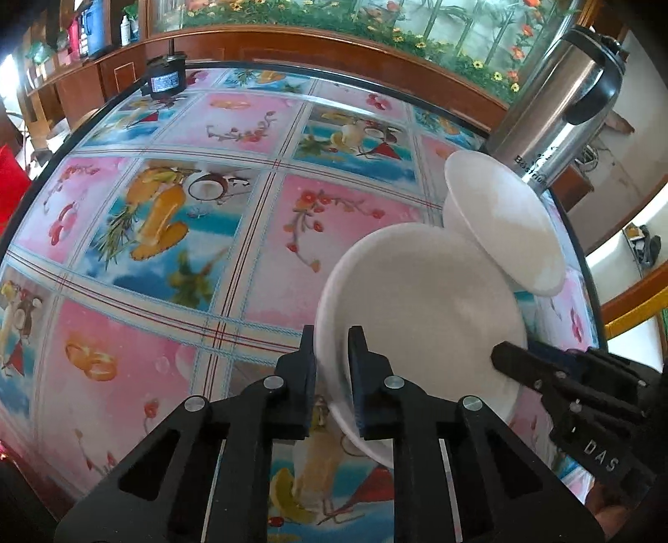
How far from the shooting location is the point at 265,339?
5.51 inches

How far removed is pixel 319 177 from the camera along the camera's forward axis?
0.685 ft

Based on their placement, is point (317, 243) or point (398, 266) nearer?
point (398, 266)

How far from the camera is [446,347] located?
0.147 meters

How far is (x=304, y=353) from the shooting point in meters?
0.095

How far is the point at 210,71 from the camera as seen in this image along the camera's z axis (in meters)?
0.285

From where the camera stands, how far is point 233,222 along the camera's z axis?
17.1 cm

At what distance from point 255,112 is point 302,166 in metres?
0.111

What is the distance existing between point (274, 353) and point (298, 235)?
82mm

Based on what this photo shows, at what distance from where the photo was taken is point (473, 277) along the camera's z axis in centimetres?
14.5

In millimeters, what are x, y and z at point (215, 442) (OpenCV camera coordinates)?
(-35, 51, 60)

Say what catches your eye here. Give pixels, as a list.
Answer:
- tall steel thermos (555, 109)
- glass-topped table (167, 234)

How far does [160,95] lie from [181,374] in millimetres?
357

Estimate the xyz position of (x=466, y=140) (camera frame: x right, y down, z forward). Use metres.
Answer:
(0.219, -0.215, 0.334)

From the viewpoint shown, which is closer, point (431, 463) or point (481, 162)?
point (431, 463)

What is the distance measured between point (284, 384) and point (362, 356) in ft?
0.104

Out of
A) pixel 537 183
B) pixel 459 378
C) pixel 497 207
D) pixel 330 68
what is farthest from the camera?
pixel 330 68

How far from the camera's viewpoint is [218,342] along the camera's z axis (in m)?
0.133
